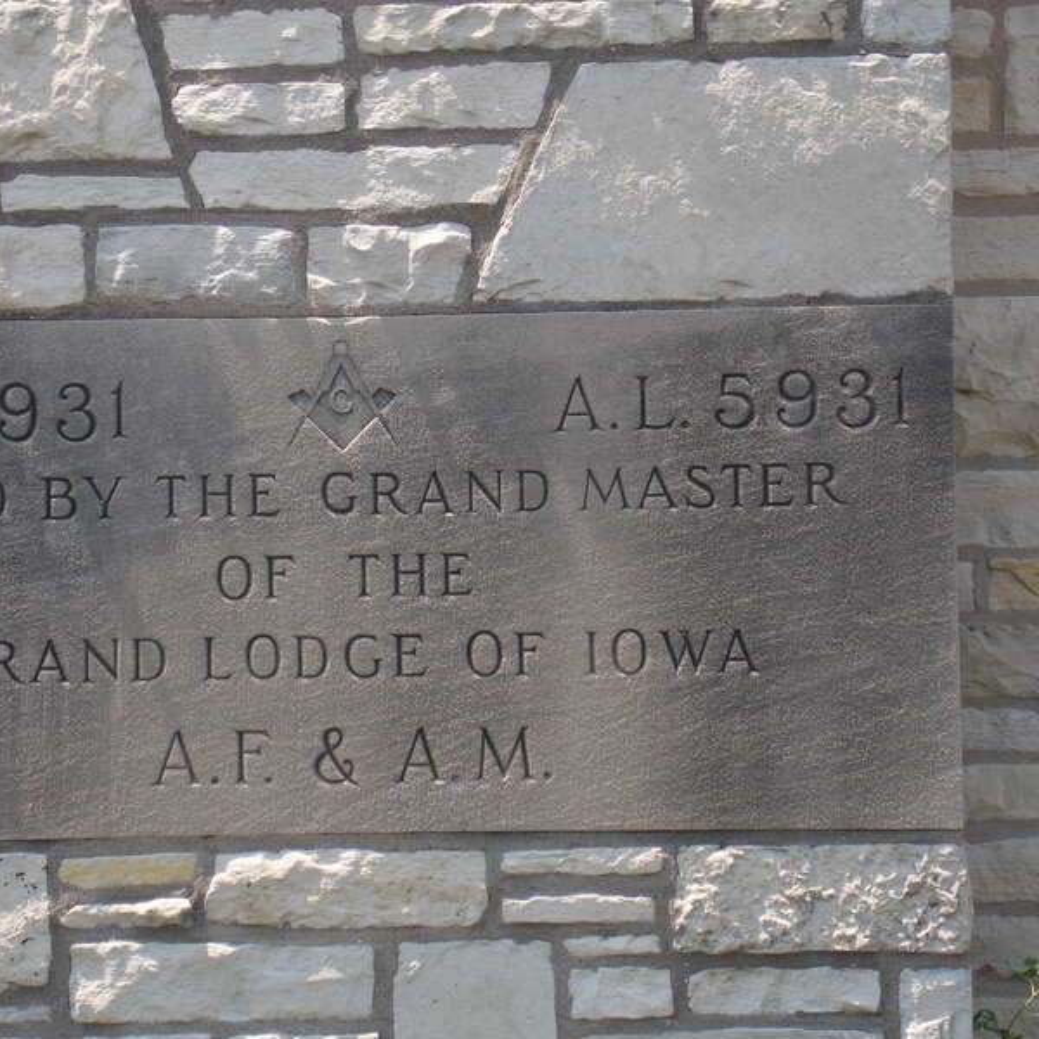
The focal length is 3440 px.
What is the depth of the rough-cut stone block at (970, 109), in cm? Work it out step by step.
Opposite edges: (973, 76), (973, 132)
Actual span ~ 5.4 cm
Span in pixels = 132 - 76 = 56 px
Depth = focal length * actual span / span in pixels = 3440 * 5.4 / 56 = 331.7 cm
